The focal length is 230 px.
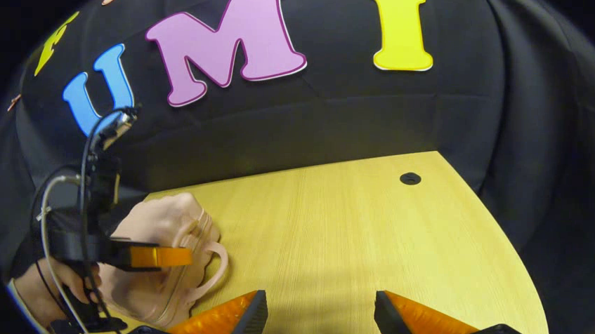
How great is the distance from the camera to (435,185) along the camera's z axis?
0.488 meters

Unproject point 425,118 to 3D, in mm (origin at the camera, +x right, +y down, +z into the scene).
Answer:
(351, -169, 550)

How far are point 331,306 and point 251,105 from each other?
526mm

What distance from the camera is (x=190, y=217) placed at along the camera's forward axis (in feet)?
1.300

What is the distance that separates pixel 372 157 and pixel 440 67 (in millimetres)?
367

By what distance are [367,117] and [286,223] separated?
0.369m

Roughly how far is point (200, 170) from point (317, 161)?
0.375 meters

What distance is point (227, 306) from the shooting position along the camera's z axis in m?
0.108

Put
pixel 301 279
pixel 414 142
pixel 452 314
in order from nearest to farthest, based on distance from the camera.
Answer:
pixel 452 314, pixel 301 279, pixel 414 142

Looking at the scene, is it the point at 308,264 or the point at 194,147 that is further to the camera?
the point at 194,147

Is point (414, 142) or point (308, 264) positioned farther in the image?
point (414, 142)

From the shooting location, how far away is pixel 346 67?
48.1 cm

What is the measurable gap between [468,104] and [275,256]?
0.692 m

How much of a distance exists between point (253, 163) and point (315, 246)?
14.29 inches

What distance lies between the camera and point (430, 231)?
0.367m

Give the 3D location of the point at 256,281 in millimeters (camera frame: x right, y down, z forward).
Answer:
(-81, 235, 360)

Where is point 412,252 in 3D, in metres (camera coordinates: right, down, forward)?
(0.205, 0.167, 0.337)

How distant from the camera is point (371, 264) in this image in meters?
0.340

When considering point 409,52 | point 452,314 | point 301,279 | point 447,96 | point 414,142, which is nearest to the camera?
point 452,314

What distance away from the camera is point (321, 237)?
0.431m

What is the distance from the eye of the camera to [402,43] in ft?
1.405

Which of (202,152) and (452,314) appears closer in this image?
(452,314)

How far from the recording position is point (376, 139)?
1.997 feet
